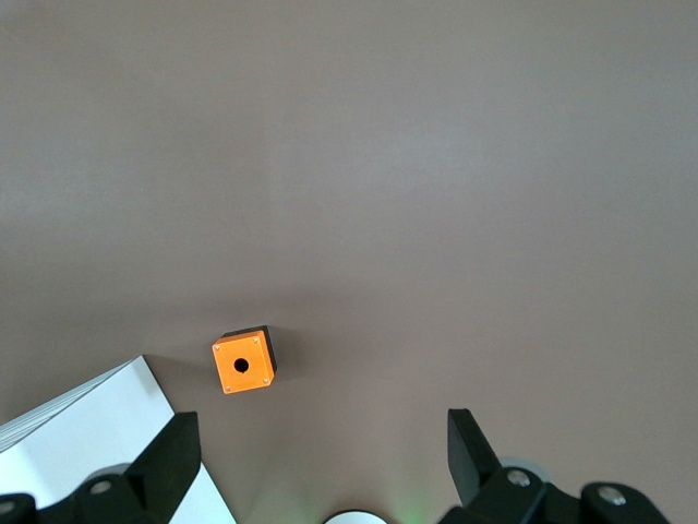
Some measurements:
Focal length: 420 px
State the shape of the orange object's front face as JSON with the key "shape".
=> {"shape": "square"}
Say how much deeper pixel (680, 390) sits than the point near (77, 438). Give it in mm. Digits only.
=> 209
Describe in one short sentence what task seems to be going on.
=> The robot may be about to pick up the small orange block, though its gripper isn't holding anything yet.
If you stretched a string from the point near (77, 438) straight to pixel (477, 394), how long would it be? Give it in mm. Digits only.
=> 561
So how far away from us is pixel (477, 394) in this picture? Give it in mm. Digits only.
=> 690
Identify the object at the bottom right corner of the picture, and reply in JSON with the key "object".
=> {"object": "black gripper finger"}
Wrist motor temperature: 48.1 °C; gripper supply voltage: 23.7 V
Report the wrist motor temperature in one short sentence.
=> The wrist motor temperature is 48.1 °C.
